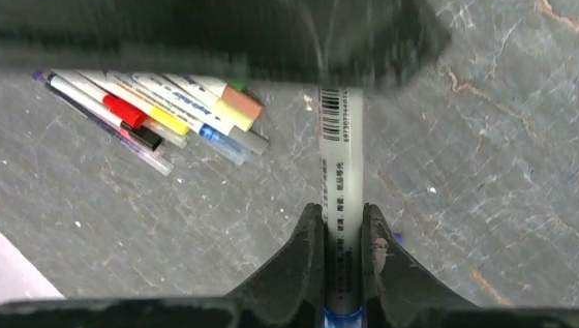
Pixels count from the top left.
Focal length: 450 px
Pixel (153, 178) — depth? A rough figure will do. 43 centimeters
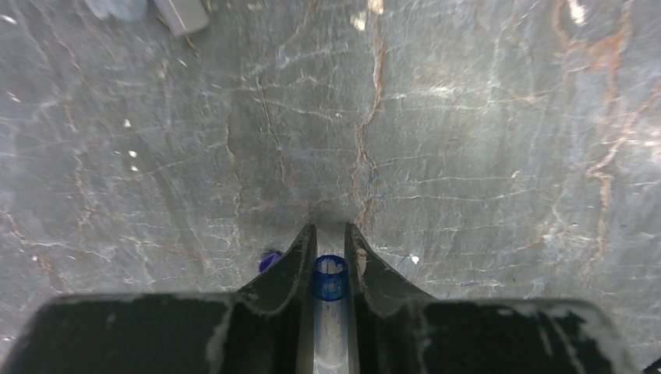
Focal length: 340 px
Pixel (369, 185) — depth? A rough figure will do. 14 centimeters
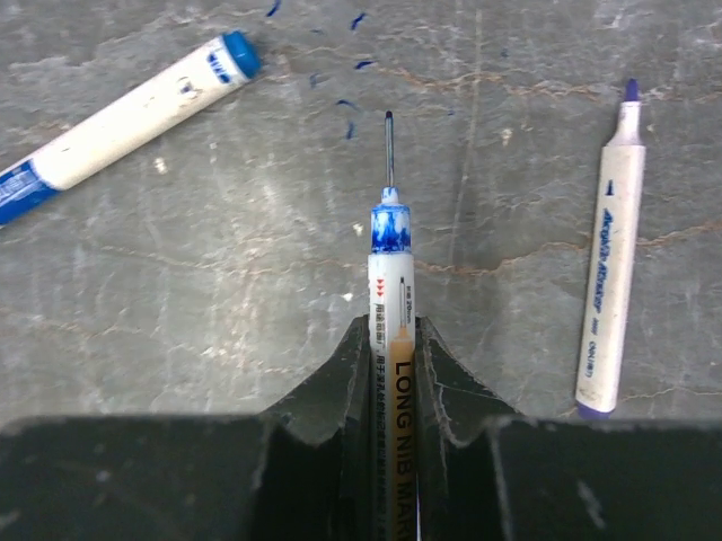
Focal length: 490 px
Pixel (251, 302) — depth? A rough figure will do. 18 centimeters
